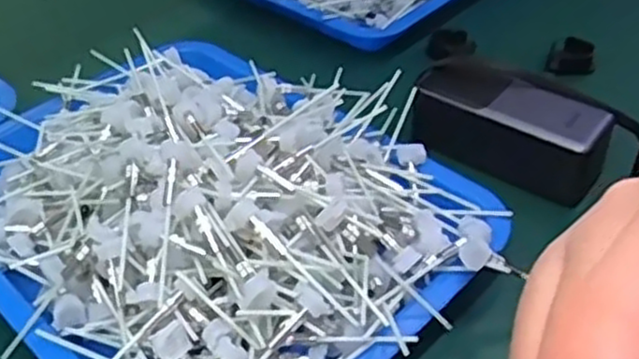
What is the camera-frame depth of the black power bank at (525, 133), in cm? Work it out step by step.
Edge pixels: (415, 83), (603, 163)
True size parallel to the image plane ≈ 14.6 cm
Size in pixels = √((603 − 415)² + (163 − 83)²) = 204 px
Focal length ≈ 730 px
Depth = focal length × true size ÷ size in pixels = 730 × 14.6 ÷ 204 = 52.2 cm
